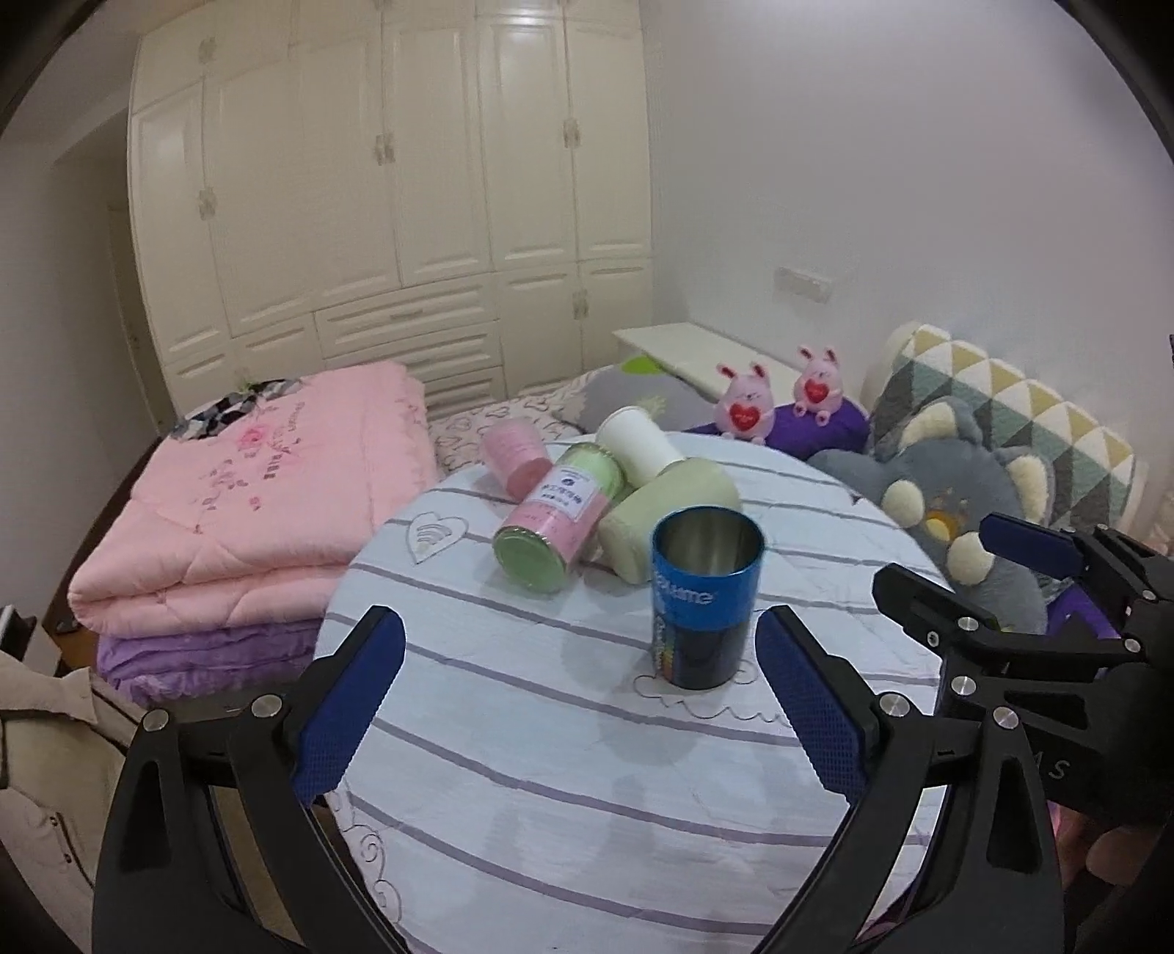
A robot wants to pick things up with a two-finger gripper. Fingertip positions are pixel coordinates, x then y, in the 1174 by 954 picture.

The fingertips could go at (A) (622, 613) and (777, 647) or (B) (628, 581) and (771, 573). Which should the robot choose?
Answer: B

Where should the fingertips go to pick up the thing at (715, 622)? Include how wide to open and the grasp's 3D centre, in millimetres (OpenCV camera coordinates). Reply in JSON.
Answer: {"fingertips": [[632, 564], [773, 591]], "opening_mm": 87, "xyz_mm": [74, 56, 253]}

